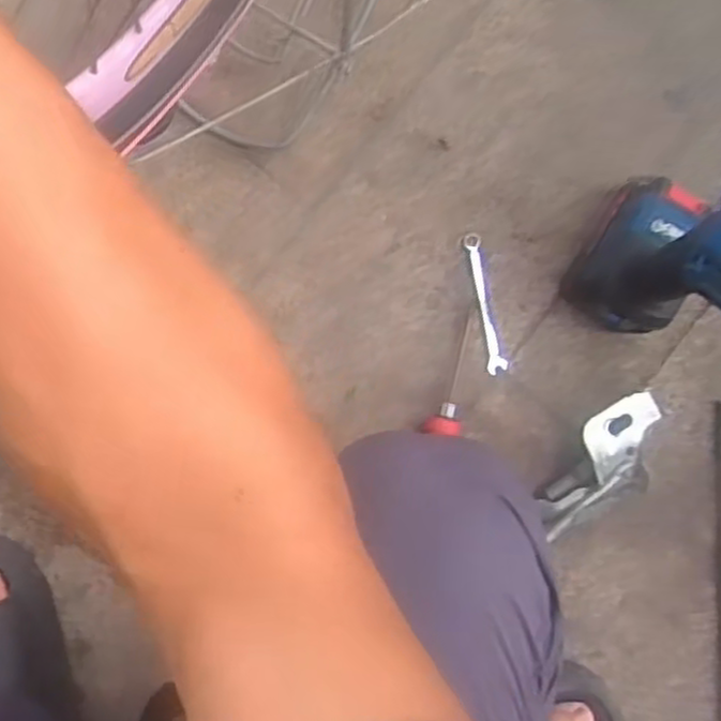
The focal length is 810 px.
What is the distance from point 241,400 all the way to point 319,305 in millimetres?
401

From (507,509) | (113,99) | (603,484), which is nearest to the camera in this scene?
(507,509)

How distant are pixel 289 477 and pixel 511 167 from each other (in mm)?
464

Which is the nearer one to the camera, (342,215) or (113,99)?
(113,99)

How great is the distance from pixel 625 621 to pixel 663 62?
454 mm

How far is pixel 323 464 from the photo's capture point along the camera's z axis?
0.843 feet

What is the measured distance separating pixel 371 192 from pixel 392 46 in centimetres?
11.6

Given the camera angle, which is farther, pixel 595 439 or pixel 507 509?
pixel 595 439

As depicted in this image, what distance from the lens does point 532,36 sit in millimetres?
648

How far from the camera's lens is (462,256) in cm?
64.5

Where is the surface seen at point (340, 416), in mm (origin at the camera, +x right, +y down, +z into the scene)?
(-16, 45, 652)

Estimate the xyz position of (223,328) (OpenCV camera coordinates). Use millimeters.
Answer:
(-42, -10, 250)

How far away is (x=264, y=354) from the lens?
0.258 metres

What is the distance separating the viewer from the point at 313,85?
0.606m

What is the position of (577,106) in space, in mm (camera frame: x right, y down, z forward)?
(176, -205, 656)

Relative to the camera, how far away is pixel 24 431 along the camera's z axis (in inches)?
9.32

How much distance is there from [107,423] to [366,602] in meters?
0.092

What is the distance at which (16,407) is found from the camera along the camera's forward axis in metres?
0.235

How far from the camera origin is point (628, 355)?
2.106 ft

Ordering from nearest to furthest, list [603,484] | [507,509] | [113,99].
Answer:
[507,509] → [113,99] → [603,484]

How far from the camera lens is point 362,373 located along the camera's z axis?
0.647 m

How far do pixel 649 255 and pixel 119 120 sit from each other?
14.13 inches

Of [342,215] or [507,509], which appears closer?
[507,509]
